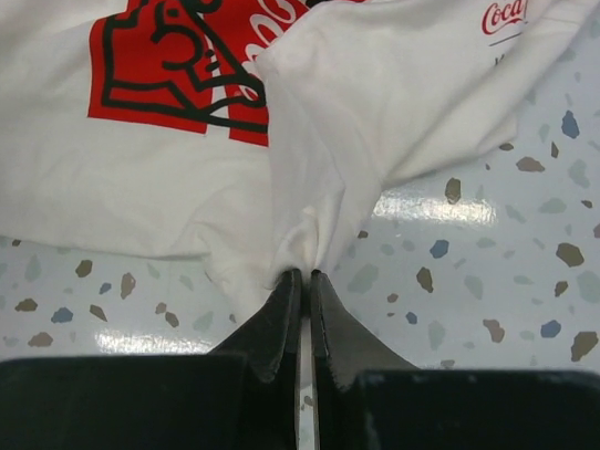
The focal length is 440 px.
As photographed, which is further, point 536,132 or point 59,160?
point 59,160

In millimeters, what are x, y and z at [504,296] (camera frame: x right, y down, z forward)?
(153, 54, 320)

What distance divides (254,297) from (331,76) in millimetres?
171

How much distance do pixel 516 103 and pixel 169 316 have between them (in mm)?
311

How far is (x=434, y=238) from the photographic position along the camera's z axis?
0.329 m

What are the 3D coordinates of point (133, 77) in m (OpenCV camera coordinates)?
(-0.136, -0.121, 0.359)

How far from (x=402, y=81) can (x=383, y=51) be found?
2.6cm

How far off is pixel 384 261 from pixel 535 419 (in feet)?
1.002

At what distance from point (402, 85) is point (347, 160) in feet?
0.224

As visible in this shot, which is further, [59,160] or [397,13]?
[59,160]

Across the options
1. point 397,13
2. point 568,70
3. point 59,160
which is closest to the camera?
point 397,13

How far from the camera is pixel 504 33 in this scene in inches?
11.79

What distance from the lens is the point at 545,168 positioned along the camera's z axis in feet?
1.069

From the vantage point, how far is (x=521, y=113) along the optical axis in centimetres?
33.2

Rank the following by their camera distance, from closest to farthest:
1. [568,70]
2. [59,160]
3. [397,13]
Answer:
[397,13], [568,70], [59,160]

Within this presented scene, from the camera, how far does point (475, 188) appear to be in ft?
1.081

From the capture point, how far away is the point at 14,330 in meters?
0.355

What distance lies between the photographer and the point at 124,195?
0.356m

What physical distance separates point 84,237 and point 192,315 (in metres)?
0.110

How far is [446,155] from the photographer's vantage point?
0.319 m

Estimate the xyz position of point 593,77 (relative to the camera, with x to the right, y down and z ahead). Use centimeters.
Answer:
(22.7, -11.4, 32.9)

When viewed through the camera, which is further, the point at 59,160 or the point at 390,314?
the point at 59,160

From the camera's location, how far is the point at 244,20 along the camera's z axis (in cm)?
33.9
